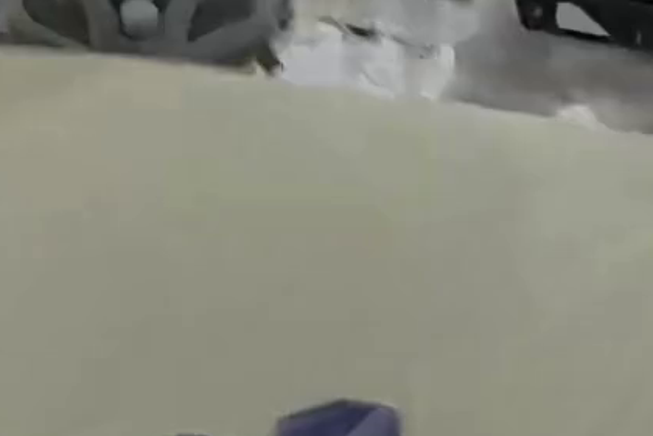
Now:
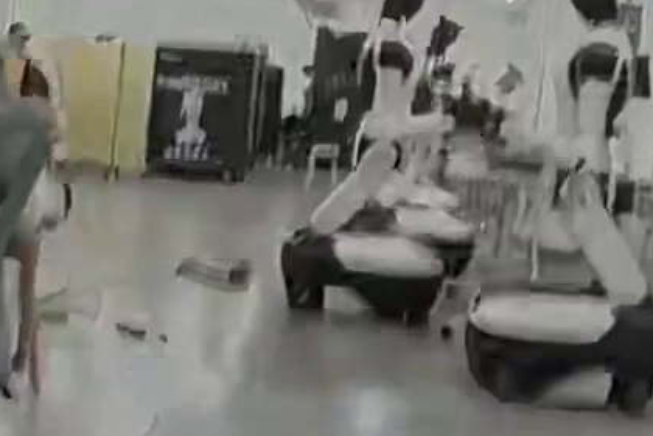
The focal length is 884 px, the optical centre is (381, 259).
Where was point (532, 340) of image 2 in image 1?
out of view
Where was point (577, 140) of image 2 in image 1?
out of view
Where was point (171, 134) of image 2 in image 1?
out of view
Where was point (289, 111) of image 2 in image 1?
out of view
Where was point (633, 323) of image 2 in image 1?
out of view
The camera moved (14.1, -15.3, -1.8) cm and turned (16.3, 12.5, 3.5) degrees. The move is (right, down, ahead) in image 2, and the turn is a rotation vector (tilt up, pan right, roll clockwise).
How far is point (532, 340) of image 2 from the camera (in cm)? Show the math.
Match in image 1: out of view, so can't triangulate
Depth by eye ≈ 287.8 cm
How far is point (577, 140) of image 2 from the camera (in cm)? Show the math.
Match in image 1: out of view, so can't triangulate
Depth by eye ≈ 281.4 cm
